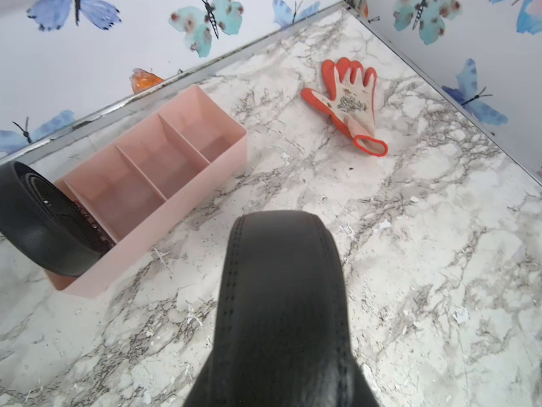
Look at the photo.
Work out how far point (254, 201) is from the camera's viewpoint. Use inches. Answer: 17.0
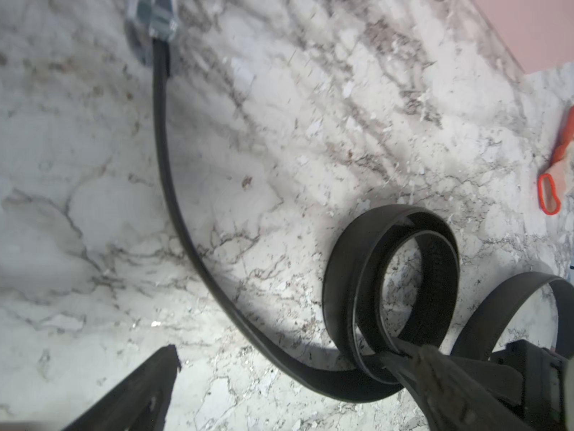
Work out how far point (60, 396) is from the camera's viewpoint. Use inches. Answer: 4.6
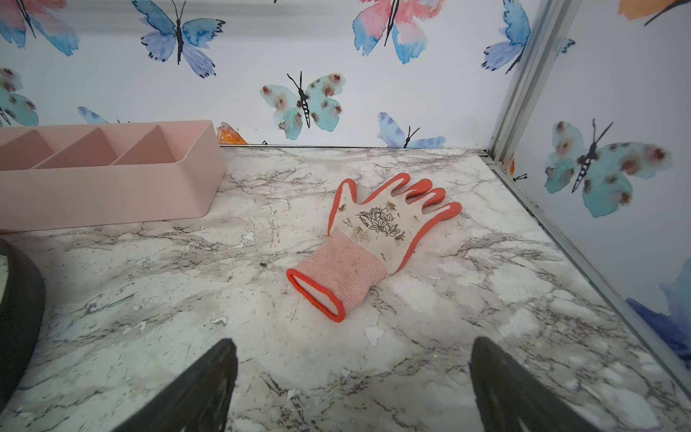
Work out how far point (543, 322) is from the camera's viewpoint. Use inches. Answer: 8.1
